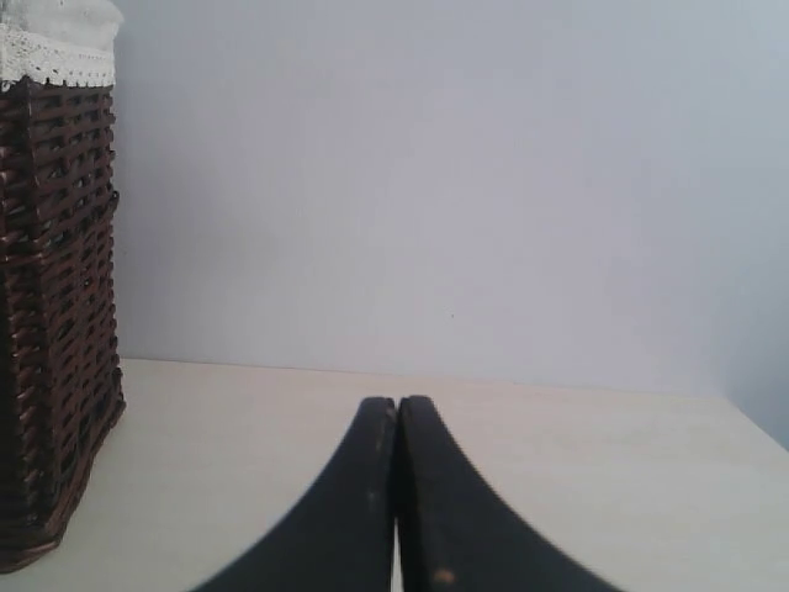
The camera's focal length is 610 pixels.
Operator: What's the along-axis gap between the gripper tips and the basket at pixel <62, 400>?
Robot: Approx. 270 millimetres
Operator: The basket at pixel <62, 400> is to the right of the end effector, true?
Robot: No
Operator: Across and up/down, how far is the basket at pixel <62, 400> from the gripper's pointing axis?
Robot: Left 228 millimetres and down 159 millimetres
